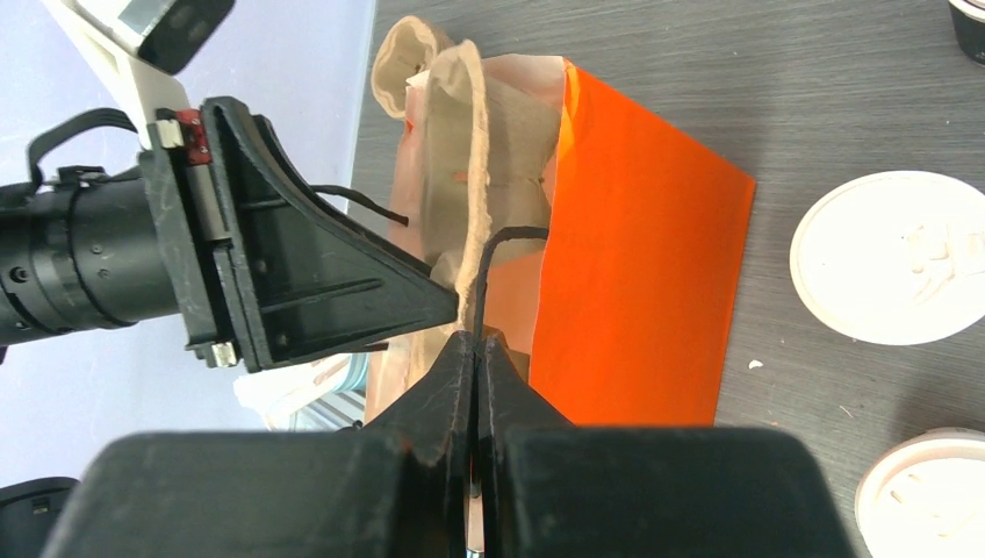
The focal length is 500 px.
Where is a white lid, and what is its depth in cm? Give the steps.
Location: (888, 249)
Opposite edges: (887, 172), (887, 343)
Span in pixels = 343 − 172 = 171 px
True span ≈ 8.7 cm
Distance = focal length × true span ÷ span in pixels = 500 × 8.7 ÷ 171 = 25.4 cm
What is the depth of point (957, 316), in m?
0.233
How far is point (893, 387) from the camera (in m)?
0.338
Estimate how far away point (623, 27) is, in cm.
47.9
